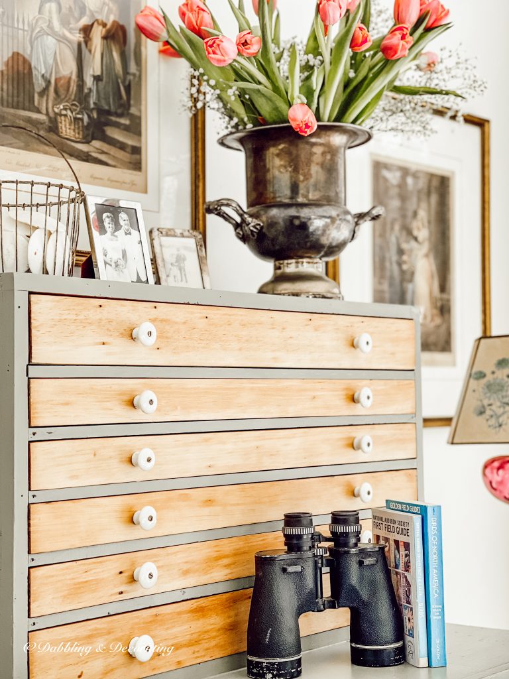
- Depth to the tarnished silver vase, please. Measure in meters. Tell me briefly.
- Roughly 1.87 m.
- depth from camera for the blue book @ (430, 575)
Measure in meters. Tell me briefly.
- Somewhere near 1.74 m.
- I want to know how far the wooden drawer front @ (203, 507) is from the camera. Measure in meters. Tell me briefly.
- I'd say 1.68 m.
